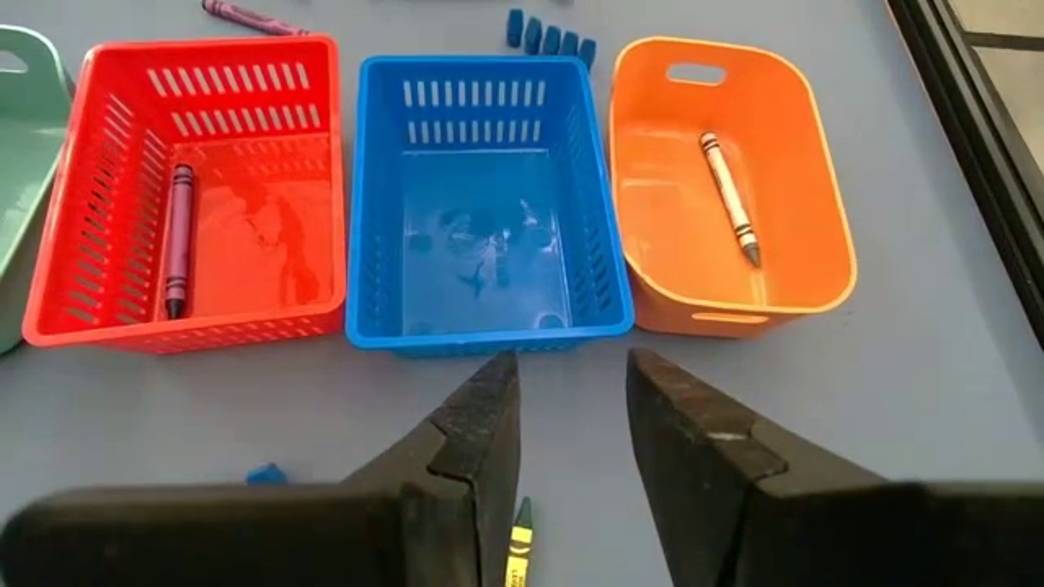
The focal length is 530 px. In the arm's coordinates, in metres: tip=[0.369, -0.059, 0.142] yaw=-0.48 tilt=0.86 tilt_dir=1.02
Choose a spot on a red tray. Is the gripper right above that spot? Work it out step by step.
Red tray: pixel (176, 237)
Where the gripper would land: (518, 490)
Offset right in the picture ≈ -0.171 m
Offset up in the picture ≈ 0.113 m
Picture right, in the arm's axes = (cos(yaw), sin(yaw)) = (cos(-0.48), sin(-0.48)) = (0.887, -0.462)
Picture up, in the arm's axes = (-sin(yaw), cos(yaw)) = (0.462, 0.887)
Move = offset right * picture right + offset up * picture up = -0.171 * (0.887, -0.462) + 0.113 * (0.462, 0.887) = (-0.099, 0.179) m
Target = tip + move = (0.369, -0.059) + (-0.099, 0.179) = (0.270, 0.120) m
Length of the move = sqrt((-0.099)^2 + 0.179^2) = 0.205 m
Lined up (within 0.02 m)? 0.205 >= 0.02, so no
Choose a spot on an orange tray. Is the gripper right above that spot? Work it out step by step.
Orange tray: pixel (677, 245)
Where the gripper would land: (518, 490)
Offset right in the picture ≈ 0.086 m
Offset up in the picture ≈ 0.129 m
Picture right, in the arm's axes = (cos(yaw), sin(yaw)) = (cos(-0.48), sin(-0.48)) = (0.887, -0.462)
Picture up, in the arm's axes = (-sin(yaw), cos(yaw)) = (0.462, 0.887)
Move = offset right * picture right + offset up * picture up = 0.086 * (0.887, -0.462) + 0.129 * (0.462, 0.887) = (0.136, 0.075) m
Target = tip + move = (0.369, -0.059) + (0.136, 0.075) = (0.505, 0.016) m
Length of the move = sqrt(0.136^2 + 0.075^2) = 0.155 m
Lined up (within 0.02 m)? 0.155 >= 0.02, so no
